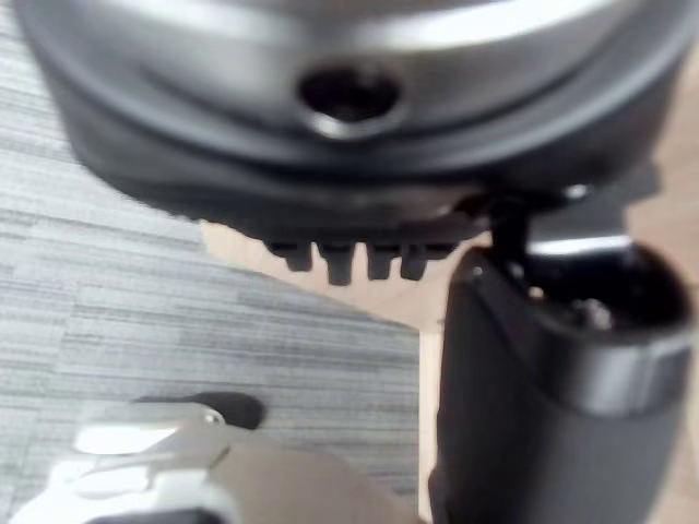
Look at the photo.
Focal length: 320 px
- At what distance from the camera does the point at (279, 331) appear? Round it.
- 61 centimeters.
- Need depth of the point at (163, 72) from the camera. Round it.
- 4 centimeters.
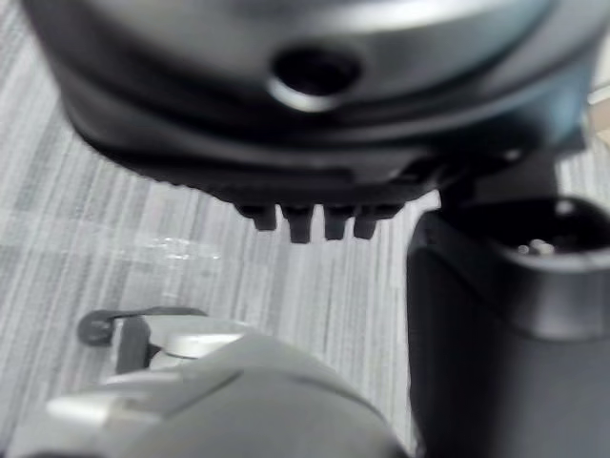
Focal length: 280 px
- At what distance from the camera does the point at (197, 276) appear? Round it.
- 55 centimeters.
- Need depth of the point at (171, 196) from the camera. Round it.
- 57 centimeters.
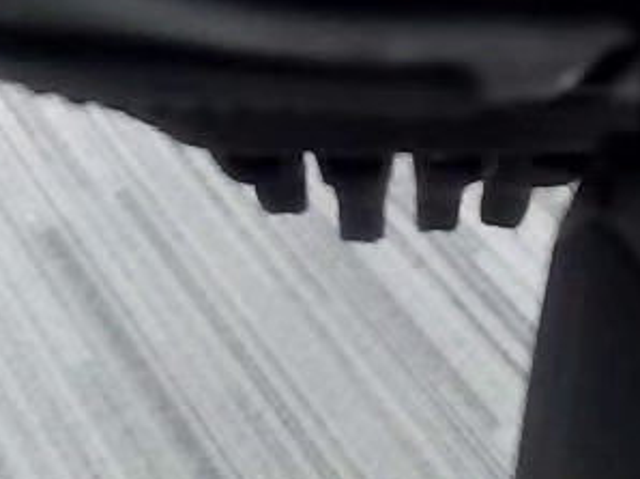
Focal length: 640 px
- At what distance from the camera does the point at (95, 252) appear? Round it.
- 63 centimeters.
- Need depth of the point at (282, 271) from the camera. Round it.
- 62 centimeters.
